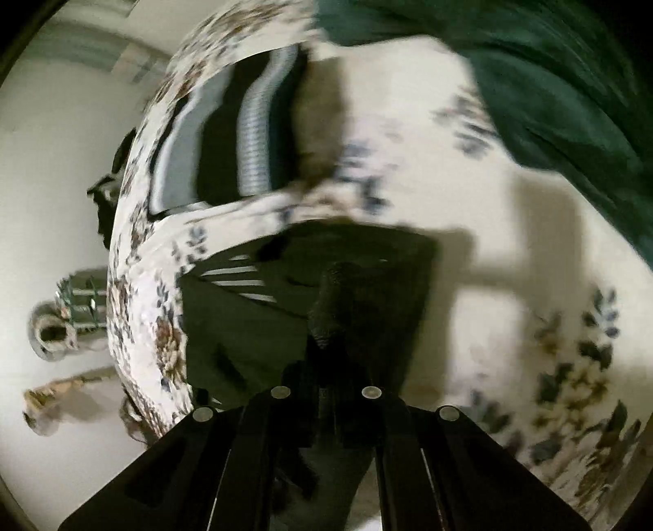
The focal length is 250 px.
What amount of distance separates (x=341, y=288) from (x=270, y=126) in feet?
0.712

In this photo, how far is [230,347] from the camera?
0.347 metres

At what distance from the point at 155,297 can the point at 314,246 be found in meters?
0.471

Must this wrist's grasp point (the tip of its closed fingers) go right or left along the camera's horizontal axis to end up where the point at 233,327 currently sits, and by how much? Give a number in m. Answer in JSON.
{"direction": "left", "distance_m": 0.134}

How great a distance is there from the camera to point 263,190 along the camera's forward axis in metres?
0.251

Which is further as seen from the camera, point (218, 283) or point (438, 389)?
point (218, 283)

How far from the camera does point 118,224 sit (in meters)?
0.758

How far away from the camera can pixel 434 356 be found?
0.234m

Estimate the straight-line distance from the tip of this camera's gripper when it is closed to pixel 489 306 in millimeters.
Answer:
181

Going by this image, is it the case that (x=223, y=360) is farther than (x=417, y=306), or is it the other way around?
(x=223, y=360)

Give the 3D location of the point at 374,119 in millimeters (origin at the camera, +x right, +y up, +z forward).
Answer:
(64, 198, 270)

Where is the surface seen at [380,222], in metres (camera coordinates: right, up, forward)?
(0.062, 0.058, 0.268)

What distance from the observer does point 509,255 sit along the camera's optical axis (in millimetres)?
200

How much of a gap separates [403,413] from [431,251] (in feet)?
0.661

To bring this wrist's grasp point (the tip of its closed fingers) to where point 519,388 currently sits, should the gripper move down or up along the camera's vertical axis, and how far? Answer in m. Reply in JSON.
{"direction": "down", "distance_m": 0.082}

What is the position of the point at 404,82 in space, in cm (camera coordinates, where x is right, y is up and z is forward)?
(10.7, 25.7, 24.9)

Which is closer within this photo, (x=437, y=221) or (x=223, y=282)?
(x=437, y=221)

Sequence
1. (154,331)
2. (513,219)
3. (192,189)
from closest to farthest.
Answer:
(513,219)
(192,189)
(154,331)

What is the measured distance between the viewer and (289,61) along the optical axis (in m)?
0.242

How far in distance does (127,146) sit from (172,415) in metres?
1.905

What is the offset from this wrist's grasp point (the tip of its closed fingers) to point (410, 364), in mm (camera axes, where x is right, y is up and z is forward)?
(89, -56, 113)

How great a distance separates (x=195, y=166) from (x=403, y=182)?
25.6 cm

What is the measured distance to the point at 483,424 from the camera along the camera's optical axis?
0.200 metres

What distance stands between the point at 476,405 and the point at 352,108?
1.288ft

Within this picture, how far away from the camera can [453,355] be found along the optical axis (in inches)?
8.86

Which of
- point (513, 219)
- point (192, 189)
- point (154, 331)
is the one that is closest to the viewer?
point (513, 219)

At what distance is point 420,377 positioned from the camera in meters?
0.240
